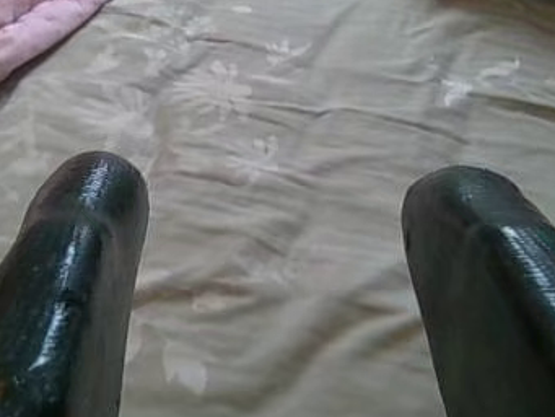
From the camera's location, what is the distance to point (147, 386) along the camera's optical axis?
1.341 ft

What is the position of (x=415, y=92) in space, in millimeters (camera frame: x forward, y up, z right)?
(699, 124, 145)

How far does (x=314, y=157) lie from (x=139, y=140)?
0.158m

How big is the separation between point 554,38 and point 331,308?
0.545 metres

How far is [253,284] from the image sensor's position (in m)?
0.479

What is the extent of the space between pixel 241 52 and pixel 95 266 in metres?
0.641

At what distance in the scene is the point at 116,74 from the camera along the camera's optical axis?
0.621 metres

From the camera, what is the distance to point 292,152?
23.39 inches

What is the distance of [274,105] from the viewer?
0.637 meters

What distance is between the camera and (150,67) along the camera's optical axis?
25.15 inches

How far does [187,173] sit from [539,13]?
57.2cm

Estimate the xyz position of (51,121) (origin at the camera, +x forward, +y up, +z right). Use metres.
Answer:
(0.555, 0.076, -0.199)

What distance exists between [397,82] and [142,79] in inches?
10.73

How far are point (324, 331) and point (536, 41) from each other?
54.1cm

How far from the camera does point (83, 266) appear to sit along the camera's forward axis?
0.232 feet

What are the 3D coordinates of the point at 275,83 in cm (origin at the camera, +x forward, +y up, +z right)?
(66.1, 12.7, -0.3)

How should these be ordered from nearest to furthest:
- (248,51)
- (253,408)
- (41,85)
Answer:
1. (253,408)
2. (41,85)
3. (248,51)

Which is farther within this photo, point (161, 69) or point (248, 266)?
point (161, 69)

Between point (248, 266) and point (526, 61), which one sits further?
point (526, 61)

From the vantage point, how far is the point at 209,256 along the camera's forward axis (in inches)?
19.24

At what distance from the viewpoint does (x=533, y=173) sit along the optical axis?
2.111 ft

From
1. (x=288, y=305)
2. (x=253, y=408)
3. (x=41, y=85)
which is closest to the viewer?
(x=253, y=408)

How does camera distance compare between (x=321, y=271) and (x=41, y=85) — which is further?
(x=41, y=85)
